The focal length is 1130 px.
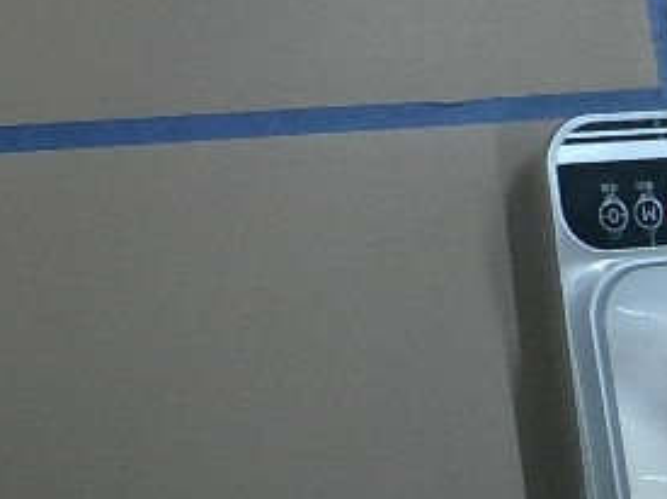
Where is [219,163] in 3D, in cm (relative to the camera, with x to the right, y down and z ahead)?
(-4.2, -3.2, 41.5)

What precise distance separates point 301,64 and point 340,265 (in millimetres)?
77

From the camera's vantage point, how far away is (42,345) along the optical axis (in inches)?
15.51

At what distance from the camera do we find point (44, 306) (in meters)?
0.394

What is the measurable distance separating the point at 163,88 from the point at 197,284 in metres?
0.073

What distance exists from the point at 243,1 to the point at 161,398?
0.150 m

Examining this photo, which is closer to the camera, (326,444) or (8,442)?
(8,442)

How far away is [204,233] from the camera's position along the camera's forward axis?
412 millimetres

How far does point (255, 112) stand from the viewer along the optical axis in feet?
1.379

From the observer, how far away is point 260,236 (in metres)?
0.418

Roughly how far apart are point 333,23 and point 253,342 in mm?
125

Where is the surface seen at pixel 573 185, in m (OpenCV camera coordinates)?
(0.089, -0.025, 0.434)

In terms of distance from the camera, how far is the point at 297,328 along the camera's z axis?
42.0cm

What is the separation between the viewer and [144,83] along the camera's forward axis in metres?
0.408

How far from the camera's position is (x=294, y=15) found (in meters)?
0.426

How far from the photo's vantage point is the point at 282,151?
422mm

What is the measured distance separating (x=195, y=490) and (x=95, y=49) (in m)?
0.162

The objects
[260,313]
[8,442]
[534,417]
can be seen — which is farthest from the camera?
[534,417]

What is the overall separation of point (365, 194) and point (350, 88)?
0.135 feet

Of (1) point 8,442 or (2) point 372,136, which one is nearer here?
(1) point 8,442

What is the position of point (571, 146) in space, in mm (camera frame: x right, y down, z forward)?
(89, -39, 435)

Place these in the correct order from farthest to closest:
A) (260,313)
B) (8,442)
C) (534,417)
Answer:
1. (534,417)
2. (260,313)
3. (8,442)
